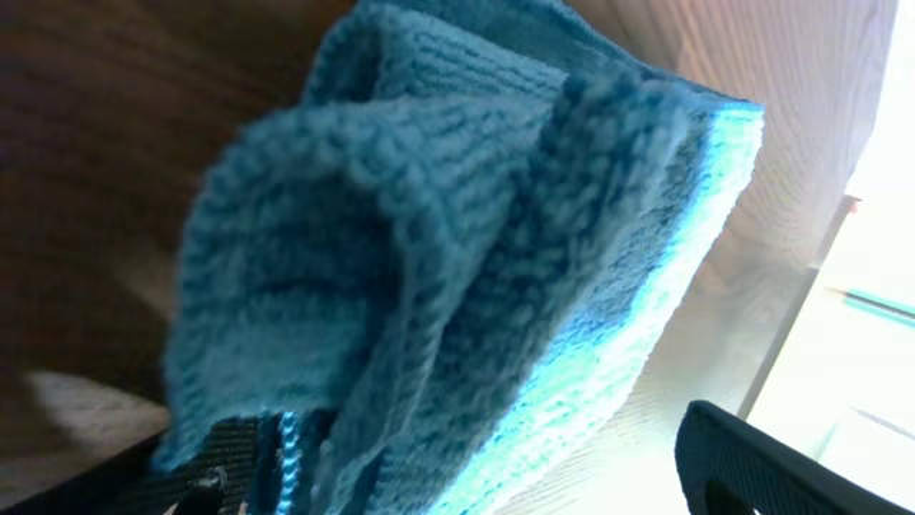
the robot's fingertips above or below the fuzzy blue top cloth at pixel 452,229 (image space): Below.
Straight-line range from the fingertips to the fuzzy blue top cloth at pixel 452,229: 2.1 in.
